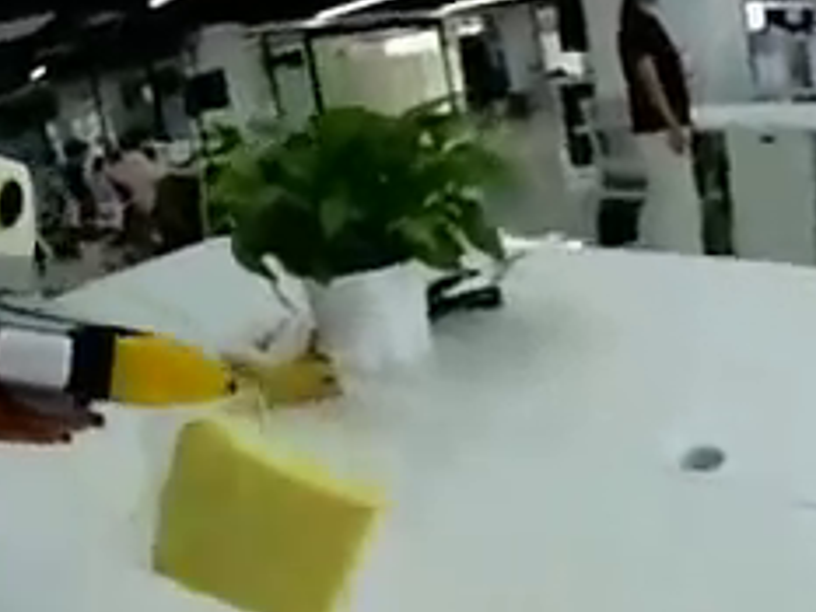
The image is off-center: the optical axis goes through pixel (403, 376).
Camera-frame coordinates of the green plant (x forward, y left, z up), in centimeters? 81.5, 4.4, 18.4
